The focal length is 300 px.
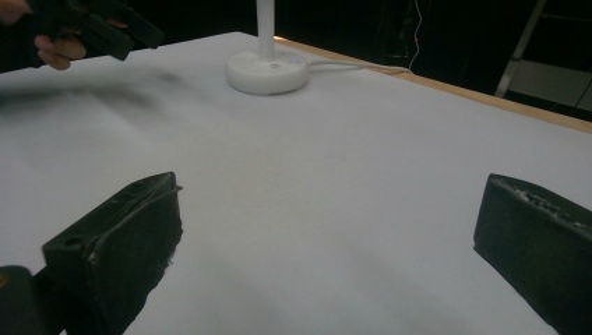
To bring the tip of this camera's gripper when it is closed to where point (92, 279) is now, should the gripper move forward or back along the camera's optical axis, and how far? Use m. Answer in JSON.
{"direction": "back", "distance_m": 0.057}

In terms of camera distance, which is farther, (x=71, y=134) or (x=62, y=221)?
(x=71, y=134)

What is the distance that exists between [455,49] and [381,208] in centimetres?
152.1

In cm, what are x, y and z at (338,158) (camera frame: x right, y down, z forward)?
(4.1, -0.8, 28.8)

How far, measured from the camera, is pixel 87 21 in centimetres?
29.0

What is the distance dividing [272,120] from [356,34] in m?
1.300

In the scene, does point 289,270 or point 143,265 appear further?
point 289,270

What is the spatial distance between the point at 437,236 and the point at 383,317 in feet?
0.258

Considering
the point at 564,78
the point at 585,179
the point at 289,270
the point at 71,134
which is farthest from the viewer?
the point at 564,78

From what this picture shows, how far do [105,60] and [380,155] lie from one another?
472mm

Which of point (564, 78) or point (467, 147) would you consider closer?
point (467, 147)

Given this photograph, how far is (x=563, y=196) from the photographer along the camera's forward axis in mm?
253

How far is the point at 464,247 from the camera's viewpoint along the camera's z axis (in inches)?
8.10

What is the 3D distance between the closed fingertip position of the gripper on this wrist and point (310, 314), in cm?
9.1

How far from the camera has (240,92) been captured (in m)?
0.406

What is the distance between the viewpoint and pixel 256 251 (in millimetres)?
198

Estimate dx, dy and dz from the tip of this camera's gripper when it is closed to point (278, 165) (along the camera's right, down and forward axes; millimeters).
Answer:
(-24, -8, 163)

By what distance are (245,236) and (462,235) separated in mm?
154

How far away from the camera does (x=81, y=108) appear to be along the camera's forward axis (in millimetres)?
358

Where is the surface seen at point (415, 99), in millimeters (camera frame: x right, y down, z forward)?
(160, -90, 404)

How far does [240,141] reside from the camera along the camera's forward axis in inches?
12.04

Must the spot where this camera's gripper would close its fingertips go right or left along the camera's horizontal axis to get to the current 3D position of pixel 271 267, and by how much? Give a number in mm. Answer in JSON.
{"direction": "left", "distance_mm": 24}

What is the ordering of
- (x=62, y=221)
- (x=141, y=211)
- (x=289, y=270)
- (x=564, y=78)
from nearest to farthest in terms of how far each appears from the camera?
(x=141, y=211) → (x=289, y=270) → (x=62, y=221) → (x=564, y=78)

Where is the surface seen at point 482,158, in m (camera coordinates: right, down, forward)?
(0.183, -0.009, 0.296)

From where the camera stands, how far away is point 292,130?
0.328 metres

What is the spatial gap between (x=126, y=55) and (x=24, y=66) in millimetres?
128

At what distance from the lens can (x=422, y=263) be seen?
19.5cm
